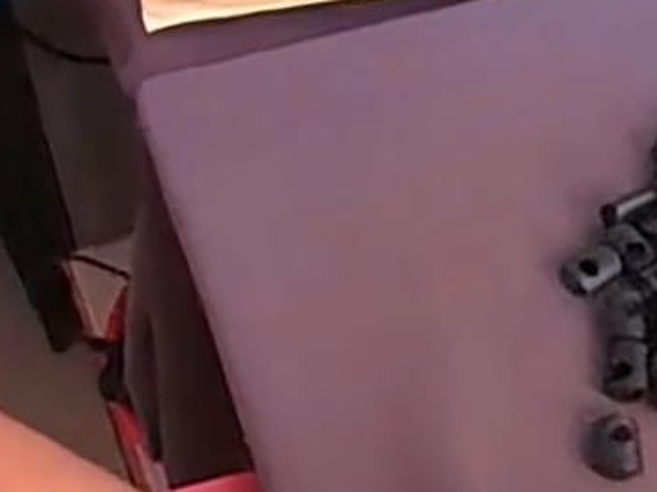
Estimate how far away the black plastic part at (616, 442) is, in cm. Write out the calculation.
Edges: (612, 412), (612, 480)
True size ~ 2.2 cm
Size in the image = 480 - 412 = 68 px
Focal length ~ 1150 px
Depth = focal length * true size / size in the image = 1150 * 2.2 / 68 = 37.2 cm
